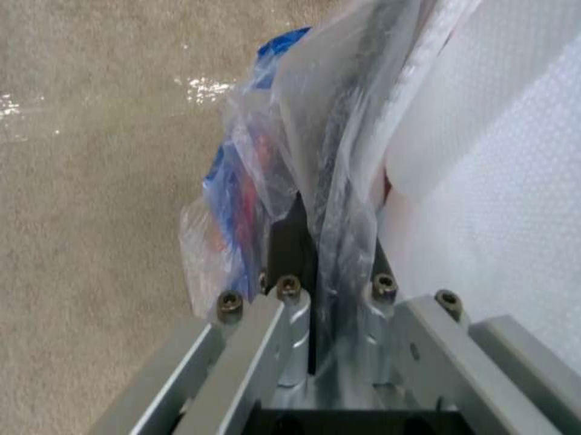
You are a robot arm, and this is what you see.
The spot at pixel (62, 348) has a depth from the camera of 36 centimetres.
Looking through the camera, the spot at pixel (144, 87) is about 40 centimetres away.
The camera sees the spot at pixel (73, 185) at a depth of 37 centimetres.
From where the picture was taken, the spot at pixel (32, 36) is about 36 centimetres away.
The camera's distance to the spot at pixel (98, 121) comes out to 38 centimetres.
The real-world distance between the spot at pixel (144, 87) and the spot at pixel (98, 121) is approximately 7 centimetres.
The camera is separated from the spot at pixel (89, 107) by 38 centimetres.
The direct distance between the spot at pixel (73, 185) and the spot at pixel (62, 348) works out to 15 centimetres.
